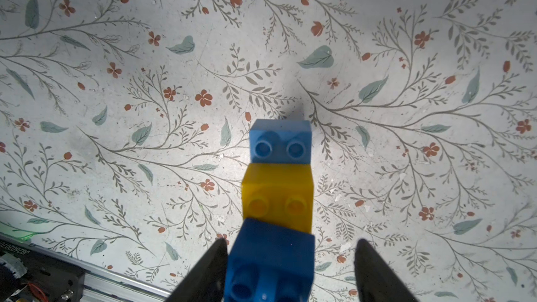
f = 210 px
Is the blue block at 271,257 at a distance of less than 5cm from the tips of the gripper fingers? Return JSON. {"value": true}
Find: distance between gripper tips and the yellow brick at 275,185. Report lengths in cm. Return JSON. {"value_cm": 3.0}
